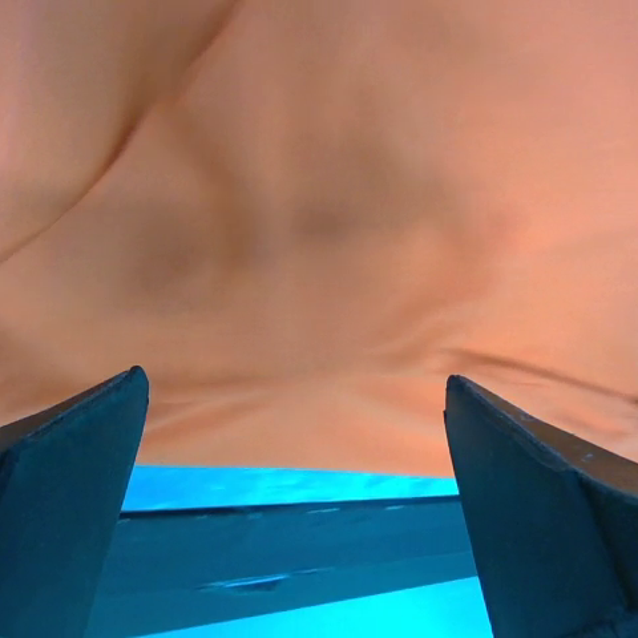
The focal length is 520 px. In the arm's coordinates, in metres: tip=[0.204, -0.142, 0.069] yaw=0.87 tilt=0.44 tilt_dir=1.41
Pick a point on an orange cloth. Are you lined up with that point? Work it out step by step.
Orange cloth: at (309, 209)
Spot straight below the gripper: (236, 269)
Error right in the image: about 0.029 m
Error up in the image: about 0.021 m
Image right, in the arm's axes = (cos(yaw), sin(yaw)) = (cos(0.87), sin(0.87)) = (0.645, 0.764)
Image up, in the arm's axes = (-sin(yaw), cos(yaw)) = (-0.764, 0.645)
Move = error right * image right + error up * image up = 0.029 * (0.645, 0.764) + 0.021 * (-0.764, 0.645) = (0.003, 0.036) m
Goal = tip + move = (0.204, -0.142) + (0.003, 0.036) = (0.207, -0.106) m
Length of the move = sqrt(0.003^2 + 0.036^2) = 0.036 m
Lined up (within 0.02 m)? 0.036 >= 0.02, so no
